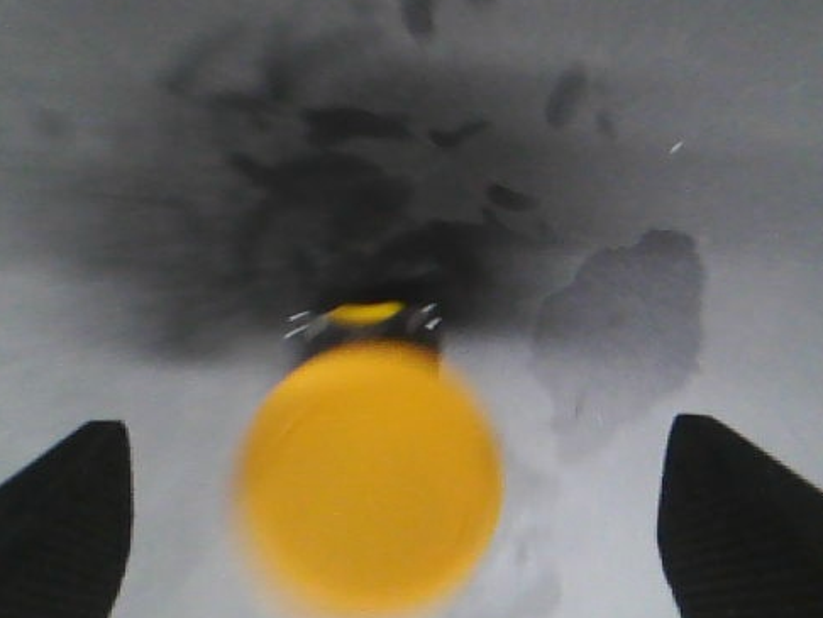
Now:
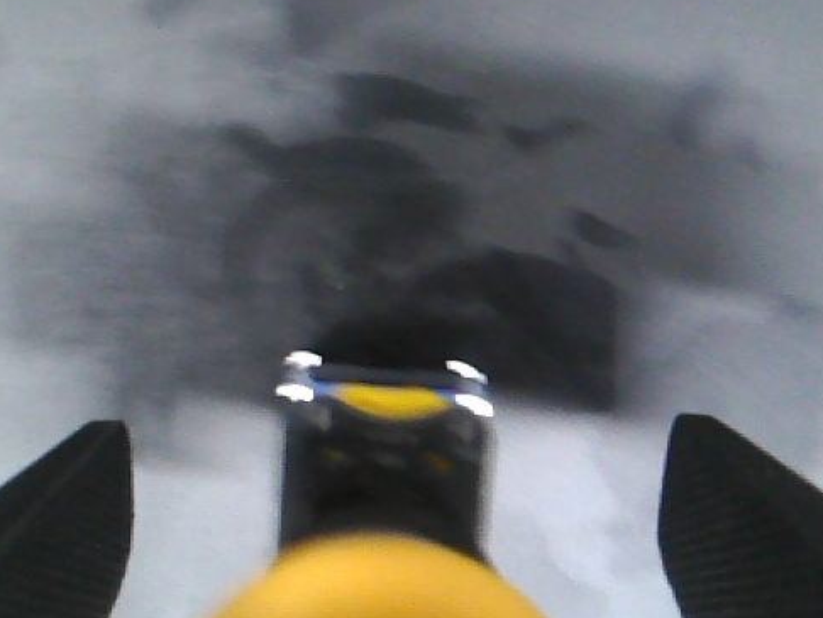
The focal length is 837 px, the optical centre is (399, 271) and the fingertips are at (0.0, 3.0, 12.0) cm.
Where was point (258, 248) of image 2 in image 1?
[262, 243]
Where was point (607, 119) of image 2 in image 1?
[501, 118]
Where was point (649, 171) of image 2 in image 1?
[537, 150]
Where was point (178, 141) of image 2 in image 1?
[197, 173]
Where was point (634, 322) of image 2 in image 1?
[544, 261]
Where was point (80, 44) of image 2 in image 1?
[119, 114]
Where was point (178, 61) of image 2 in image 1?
[190, 117]
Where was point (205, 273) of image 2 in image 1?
[226, 267]
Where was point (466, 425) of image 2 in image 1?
[421, 318]
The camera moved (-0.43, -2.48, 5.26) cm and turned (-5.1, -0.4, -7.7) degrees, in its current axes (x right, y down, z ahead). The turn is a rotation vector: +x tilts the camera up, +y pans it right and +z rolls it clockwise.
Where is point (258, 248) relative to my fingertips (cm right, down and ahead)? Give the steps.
In image 1: (262, 243)
Lens distortion: small
Corrected for the turn = (262, 243) rotated by (5.1, 0.4, 7.7) degrees = (277, 150)
Parallax in y = 150 − 248 = -98 px
Pixels from centre = 150 − 271 = -121 px
Depth = (focal length × move down − pixels from centre × move ahead) ÷ parallax = (837 × (-2.48) − (-121) × 5.26) ÷ (-98) = (-2075.76 − (-636.46)) ÷ (-98) = -1439.3 ÷ (-98) = 14.7 cm
Right of the camera = (x − centre x) × depth ÷ focal length = (258 − 399) × 14.7 ÷ 837 = -2.5 cm
Down from the camera = (y − centre y) × depth ÷ focal length = (248 − 271) × 14.7 ÷ 837 = -0.4 cm
From the fingertips = (right, down, depth) − fingertips = (-2.5, -0.4, 14.7) − (0.0, 3.0, 12.0) = (-2.5, -3.4, 2.7) cm
If I closed now, would that point be between the fingertips? no
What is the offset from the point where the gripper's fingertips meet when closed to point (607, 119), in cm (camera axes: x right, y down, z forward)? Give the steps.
In image 1: (501, 118)
Lens distortion: small
Corrected for the turn = (501, 118) rotated by (5.1, 0.4, 7.7) degrees = (534, 55)
Parallax in x = 534 − 607 = -73 px
Pixels from centre = 534 − 399 = 135 px
Depth = (focal length × move right − pixels from centre × move ahead) ÷ parallax = (837 × (-0.43) − 135 × 5.26) ÷ (-73) = (-359.91 − 710.1) ÷ (-73) = -1070.01 ÷ (-73) = 14.7 cm
Right of the camera = (x − centre x) × depth ÷ focal length = (607 − 399) × 14.7 ÷ 837 = 3.7 cm
Down from the camera = (y − centre y) × depth ÷ focal length = (119 − 271) × 14.7 ÷ 837 = -2.7 cm
From the fingertips = (right, down, depth) − fingertips = (3.7, -2.7, 14.7) − (0.0, 3.0, 12.0) = (3.7, -5.7, 2.7) cm
If I closed now, would that point be between the fingertips? no
